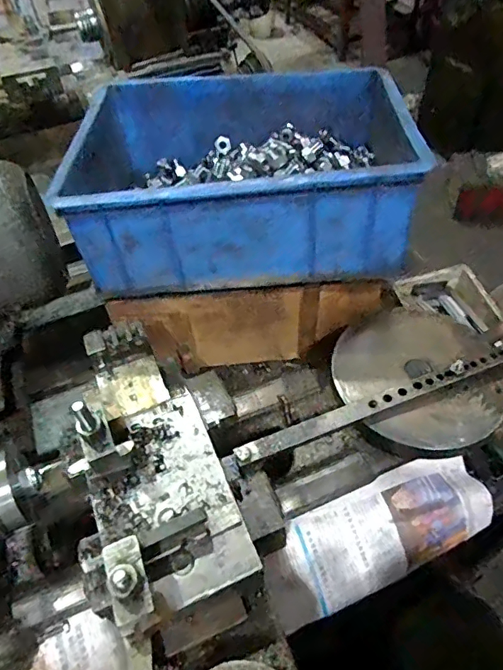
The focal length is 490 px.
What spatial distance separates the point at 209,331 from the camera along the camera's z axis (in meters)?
0.672

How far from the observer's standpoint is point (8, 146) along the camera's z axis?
137.2cm

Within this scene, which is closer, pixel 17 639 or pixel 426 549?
pixel 17 639

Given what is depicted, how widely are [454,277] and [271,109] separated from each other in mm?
384

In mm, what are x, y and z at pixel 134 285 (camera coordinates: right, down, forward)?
(-142, -61, 602)

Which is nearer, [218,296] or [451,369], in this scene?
[451,369]

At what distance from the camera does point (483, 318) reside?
73.3 centimetres

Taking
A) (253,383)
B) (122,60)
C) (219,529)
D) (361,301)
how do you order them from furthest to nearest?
1. (122,60)
2. (253,383)
3. (361,301)
4. (219,529)

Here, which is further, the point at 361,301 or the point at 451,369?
the point at 361,301

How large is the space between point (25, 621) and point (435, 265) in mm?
2226

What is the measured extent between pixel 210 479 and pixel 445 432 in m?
0.254

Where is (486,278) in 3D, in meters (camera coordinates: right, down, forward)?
(1.054, -0.253, 2.212)

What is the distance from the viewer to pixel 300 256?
57.0 centimetres

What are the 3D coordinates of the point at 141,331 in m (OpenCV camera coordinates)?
(-0.126, -0.004, 0.565)

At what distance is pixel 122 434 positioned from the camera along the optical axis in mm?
444

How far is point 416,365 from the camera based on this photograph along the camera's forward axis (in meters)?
0.559

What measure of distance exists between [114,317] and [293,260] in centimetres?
24.0

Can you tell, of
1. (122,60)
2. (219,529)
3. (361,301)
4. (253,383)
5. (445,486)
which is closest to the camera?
(219,529)

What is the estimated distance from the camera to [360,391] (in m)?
0.531

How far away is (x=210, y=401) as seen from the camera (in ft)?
1.774

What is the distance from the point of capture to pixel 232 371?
0.749 meters

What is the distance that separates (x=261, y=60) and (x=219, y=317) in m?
0.552

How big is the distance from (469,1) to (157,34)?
1529 millimetres
